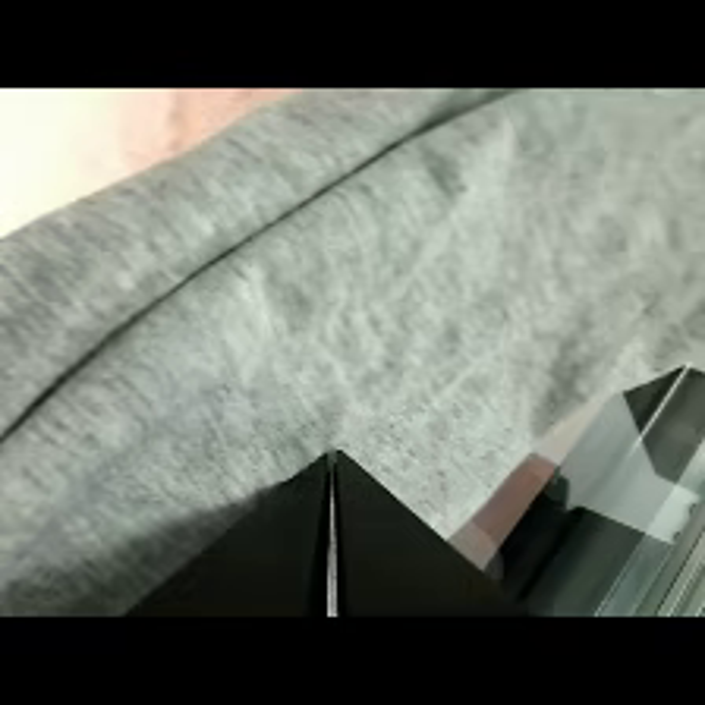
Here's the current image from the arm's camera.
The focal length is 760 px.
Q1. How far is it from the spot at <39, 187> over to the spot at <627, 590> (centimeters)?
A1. approximately 35.5 cm

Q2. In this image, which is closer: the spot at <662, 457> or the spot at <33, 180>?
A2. the spot at <33, 180>

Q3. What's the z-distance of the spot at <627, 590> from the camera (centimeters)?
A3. approximately 38.6 cm

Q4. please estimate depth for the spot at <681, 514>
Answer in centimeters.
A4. approximately 42.8 cm

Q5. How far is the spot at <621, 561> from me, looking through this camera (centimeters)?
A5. approximately 37.5 cm

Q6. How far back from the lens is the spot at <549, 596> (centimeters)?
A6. approximately 35.8 cm

